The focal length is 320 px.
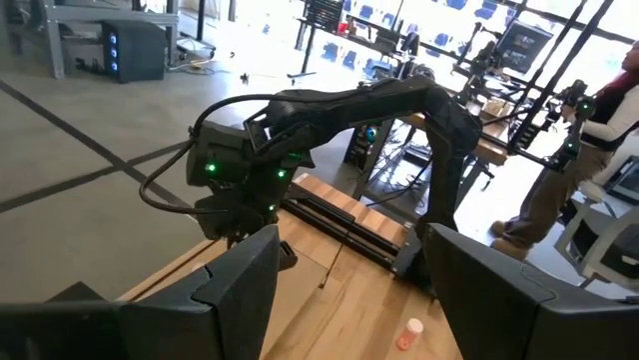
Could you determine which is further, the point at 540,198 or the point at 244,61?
the point at 244,61

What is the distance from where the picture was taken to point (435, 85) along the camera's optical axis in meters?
0.42

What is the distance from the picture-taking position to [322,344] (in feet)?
1.77

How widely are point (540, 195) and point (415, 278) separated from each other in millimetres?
1830

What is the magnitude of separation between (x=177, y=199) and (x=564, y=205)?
245.5cm

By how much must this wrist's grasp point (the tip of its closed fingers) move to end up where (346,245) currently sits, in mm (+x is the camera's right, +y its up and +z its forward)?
(47, -127, 650)

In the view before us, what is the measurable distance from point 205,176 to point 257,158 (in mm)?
63

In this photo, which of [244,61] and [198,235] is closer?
[198,235]

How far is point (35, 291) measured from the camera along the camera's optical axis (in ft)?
4.21

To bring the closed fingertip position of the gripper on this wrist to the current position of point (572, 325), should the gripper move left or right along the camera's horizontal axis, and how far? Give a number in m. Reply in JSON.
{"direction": "right", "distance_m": 0.029}

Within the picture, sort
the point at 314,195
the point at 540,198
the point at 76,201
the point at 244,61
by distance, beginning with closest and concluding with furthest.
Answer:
the point at 314,195
the point at 76,201
the point at 540,198
the point at 244,61

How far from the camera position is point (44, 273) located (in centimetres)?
135.4

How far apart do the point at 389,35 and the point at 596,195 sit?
113.86 inches

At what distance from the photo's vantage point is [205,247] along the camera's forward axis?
0.62 meters

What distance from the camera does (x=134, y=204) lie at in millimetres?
1829

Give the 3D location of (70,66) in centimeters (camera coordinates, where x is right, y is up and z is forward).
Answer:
(-239.1, 110.3, 302.7)

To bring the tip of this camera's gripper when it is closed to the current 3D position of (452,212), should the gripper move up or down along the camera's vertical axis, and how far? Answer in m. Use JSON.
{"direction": "down", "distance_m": 0.035}

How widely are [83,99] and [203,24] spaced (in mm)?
2430

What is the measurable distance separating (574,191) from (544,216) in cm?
23.0

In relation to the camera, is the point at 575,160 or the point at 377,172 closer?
the point at 575,160

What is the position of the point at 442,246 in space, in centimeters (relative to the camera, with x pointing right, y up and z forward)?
(3.4, -1.8, 9.2)

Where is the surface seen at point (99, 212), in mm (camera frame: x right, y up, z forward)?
(-1192, -156, 1708)

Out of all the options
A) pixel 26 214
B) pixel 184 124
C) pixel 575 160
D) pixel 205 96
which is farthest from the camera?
pixel 205 96

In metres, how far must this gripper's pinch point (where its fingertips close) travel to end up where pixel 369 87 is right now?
0.34

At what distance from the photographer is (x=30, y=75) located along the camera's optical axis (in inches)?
106.45

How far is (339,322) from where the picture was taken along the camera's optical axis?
0.58m

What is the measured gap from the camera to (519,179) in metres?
3.64
